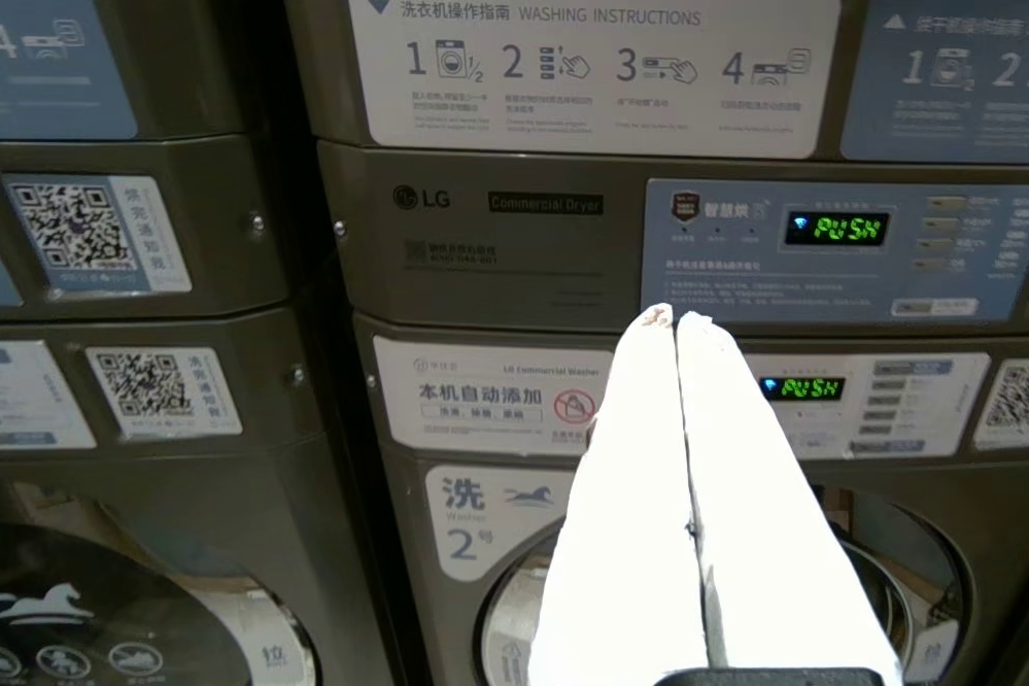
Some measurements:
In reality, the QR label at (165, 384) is 97 mm wide.
